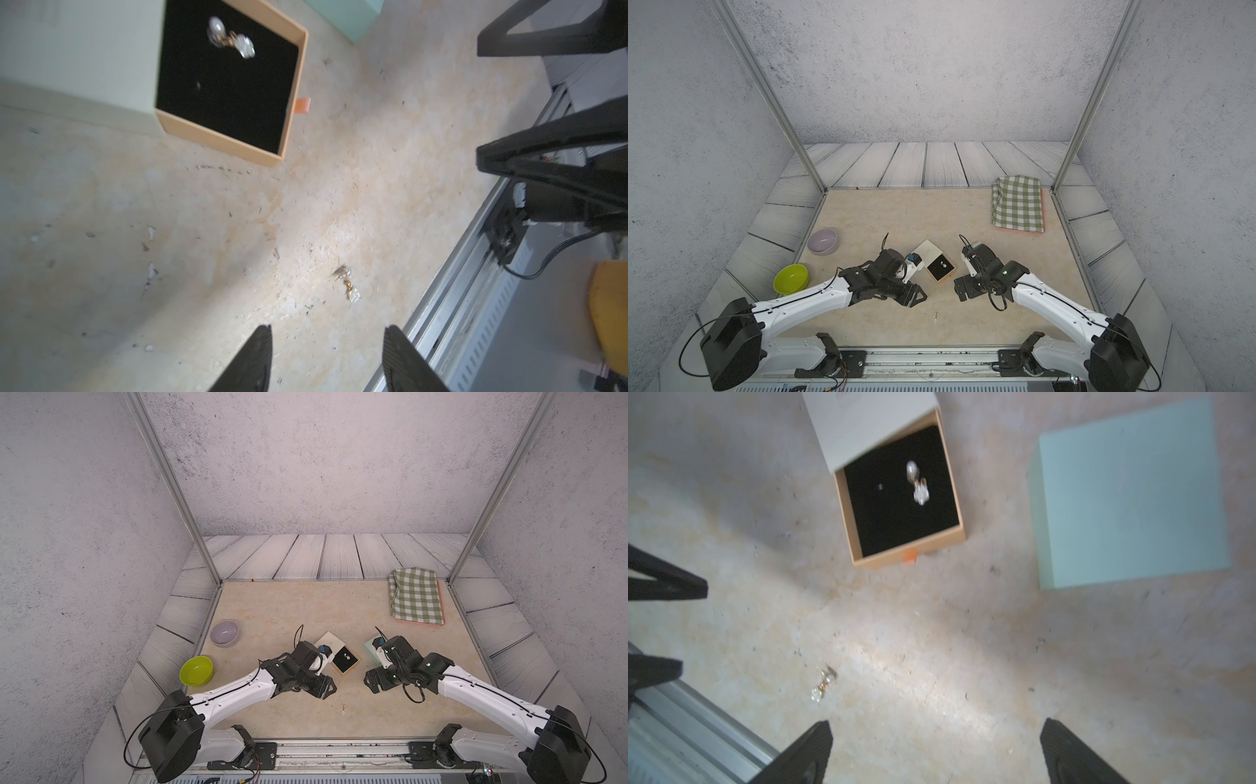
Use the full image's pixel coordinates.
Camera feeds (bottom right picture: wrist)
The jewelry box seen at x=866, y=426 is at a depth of 16.2 centimeters.
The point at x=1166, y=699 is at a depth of 15.8 centimeters.
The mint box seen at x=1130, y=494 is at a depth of 13.0 centimeters.
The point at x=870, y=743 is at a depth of 20.4 centimeters.
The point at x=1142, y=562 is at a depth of 12.9 centimeters.
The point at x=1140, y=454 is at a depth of 12.9 centimeters.
